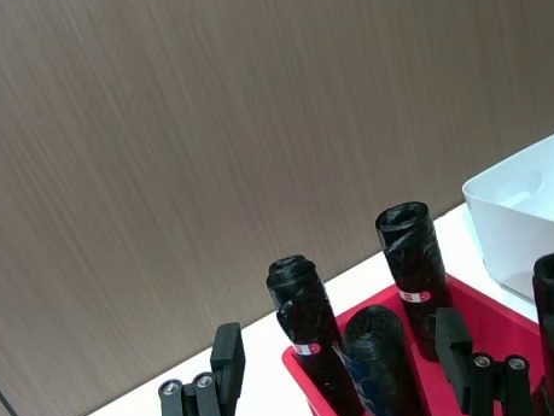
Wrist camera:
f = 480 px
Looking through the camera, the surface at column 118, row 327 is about 561 mm away.
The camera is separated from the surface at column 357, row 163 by 629 mm.
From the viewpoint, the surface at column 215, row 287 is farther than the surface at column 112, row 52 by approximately 106 mm.
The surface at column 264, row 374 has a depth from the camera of 531 mm.
